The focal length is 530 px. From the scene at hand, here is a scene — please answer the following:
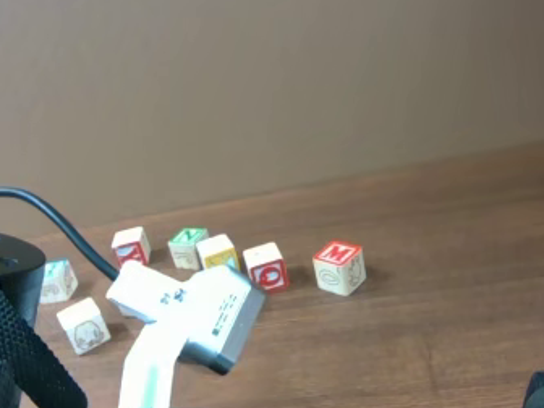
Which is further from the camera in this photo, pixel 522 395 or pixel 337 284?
pixel 337 284

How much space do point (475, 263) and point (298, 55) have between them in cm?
29.0

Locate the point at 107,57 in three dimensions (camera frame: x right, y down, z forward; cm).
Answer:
(-18.2, -16.2, 57.8)

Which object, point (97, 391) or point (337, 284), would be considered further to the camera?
point (337, 284)

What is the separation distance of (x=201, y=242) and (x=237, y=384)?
0.588 ft

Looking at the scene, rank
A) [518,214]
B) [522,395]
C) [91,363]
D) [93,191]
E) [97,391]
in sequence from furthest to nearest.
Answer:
[93,191] → [518,214] → [91,363] → [97,391] → [522,395]

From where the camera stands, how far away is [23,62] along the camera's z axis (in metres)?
0.581

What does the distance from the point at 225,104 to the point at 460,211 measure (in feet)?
0.916

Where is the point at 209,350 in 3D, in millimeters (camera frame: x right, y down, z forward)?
(-25, 60, 215)

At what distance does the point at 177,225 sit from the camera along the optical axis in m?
0.613

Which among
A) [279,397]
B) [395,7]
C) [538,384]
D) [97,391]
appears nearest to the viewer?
[538,384]

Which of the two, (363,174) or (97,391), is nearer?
(97,391)

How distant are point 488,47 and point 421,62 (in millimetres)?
72

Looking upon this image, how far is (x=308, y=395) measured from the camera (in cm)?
34.1

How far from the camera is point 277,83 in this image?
58.8cm

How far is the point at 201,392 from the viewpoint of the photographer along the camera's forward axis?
0.364 metres

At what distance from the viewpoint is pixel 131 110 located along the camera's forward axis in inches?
23.79

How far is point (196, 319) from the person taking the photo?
0.714ft

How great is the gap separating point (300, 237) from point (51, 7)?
1.182 feet

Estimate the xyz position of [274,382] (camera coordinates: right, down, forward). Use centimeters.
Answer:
(0.2, 12.2, 35.7)

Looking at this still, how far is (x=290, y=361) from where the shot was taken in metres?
0.374

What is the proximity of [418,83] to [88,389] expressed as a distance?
1.481 ft

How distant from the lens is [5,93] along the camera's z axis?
59.7 centimetres
